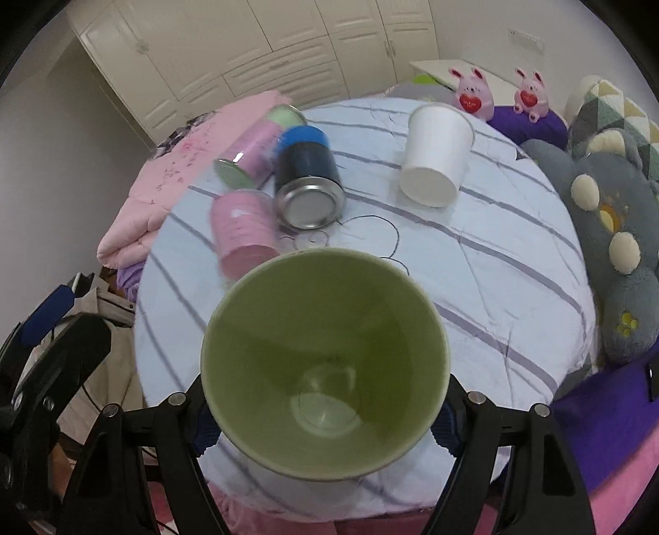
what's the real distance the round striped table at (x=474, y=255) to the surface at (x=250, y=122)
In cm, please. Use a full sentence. The actual distance between the round striped table at (x=474, y=255) and the surface at (x=250, y=122) is close to 110.1 centimeters.
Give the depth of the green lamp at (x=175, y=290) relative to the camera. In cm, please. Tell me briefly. The camera can't see the green lamp from here.
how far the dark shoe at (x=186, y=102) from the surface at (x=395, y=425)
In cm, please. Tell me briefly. This photo doesn't show any dark shoe.
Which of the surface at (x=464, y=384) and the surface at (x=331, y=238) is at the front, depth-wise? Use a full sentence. In this photo, of the surface at (x=464, y=384) and the surface at (x=331, y=238), the one closer to the camera is the surface at (x=464, y=384).
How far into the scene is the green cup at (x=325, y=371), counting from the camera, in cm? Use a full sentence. The green cup at (x=325, y=371) has a depth from the camera of 14.1 centimeters.
